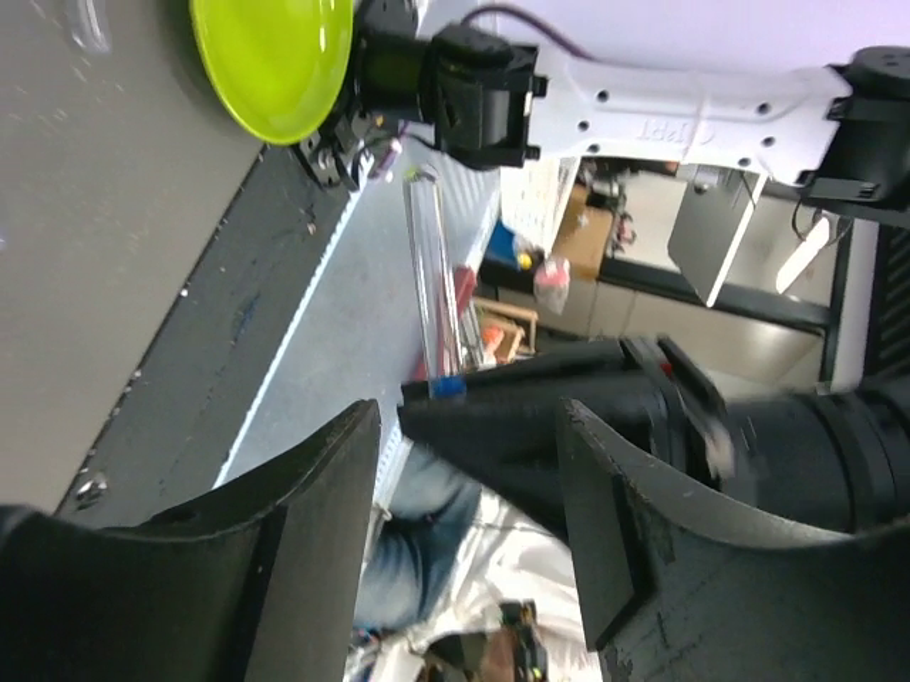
**Estimate how much forward motion is left before the fingertips draw even with the lime-green plate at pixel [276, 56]. Give it in cm. A rough figure will do.**
27 cm.

**Tell me the sideways distance I'd have to cover to line up with the lime-green plate. Give it in cm. A rough figure will do.**
12 cm left.

